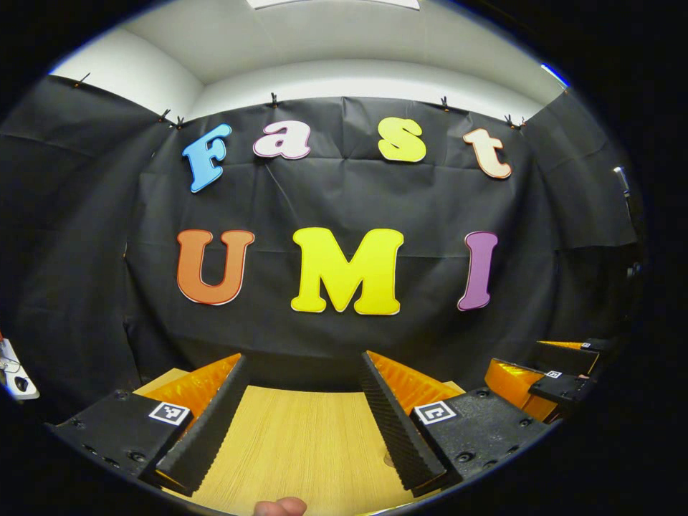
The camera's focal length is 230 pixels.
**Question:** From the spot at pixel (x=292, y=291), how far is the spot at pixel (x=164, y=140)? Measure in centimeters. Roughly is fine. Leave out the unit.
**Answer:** 63

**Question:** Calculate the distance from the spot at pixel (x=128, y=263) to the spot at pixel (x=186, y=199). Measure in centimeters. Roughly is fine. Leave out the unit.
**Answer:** 25

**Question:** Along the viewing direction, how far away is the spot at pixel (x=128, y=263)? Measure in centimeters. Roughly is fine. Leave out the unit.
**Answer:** 38

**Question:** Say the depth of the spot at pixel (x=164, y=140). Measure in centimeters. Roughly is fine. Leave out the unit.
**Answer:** 43

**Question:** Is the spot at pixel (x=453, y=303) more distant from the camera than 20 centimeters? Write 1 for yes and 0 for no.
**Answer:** 1

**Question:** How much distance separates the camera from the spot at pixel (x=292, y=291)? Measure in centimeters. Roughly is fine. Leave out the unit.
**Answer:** 43

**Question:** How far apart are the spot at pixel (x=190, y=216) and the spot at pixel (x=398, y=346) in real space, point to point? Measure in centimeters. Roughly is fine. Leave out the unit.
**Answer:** 57

